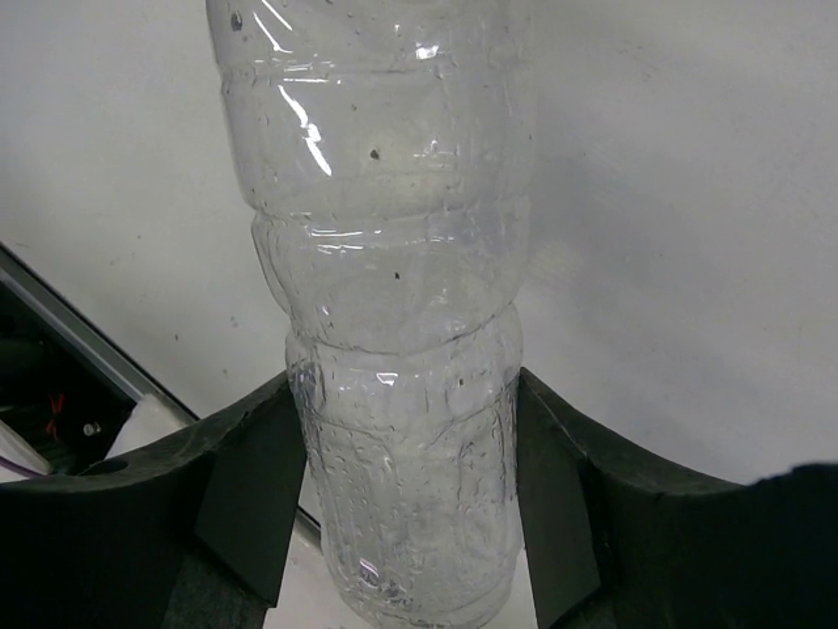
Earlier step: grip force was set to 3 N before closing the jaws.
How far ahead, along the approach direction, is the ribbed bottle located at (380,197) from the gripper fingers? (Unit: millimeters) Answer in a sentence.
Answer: The along-axis distance from the fingertips to the ribbed bottle located at (380,197) works out to 12 millimetres.
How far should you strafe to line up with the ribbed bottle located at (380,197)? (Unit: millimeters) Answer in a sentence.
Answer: The lateral shift required before the jaws line up with the ribbed bottle located at (380,197) is 5 millimetres to the left.
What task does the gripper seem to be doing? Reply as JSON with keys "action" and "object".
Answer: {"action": "grasping", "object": "clear plastic bottle"}
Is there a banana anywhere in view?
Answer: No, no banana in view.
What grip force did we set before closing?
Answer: The grip force was set to 3 N.
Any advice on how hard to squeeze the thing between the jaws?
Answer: Use a light, steady grip, since the thin plastic walls can crumple easily.
